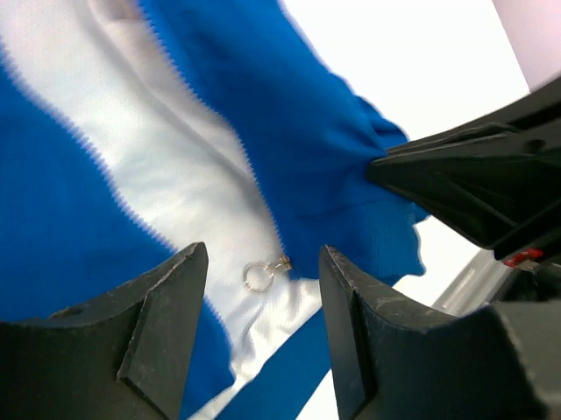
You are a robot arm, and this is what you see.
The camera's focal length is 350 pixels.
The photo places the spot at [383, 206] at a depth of 8 inches.
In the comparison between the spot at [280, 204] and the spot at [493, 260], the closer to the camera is the spot at [280, 204].
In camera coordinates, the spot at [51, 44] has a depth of 8 inches.
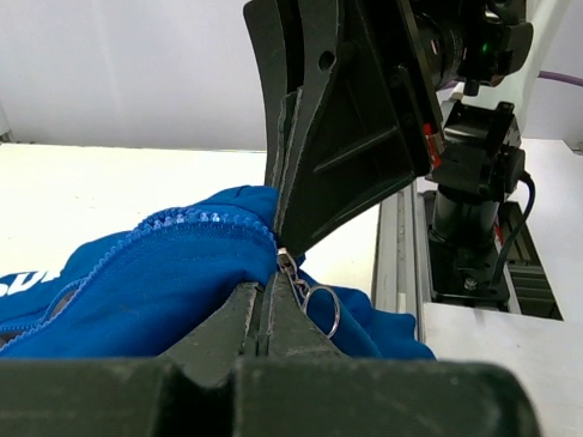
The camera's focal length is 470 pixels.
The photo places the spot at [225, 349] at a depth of 3 inches.
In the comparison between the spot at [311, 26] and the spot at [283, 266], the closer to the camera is the spot at [283, 266].
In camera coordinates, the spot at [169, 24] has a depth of 29 inches.
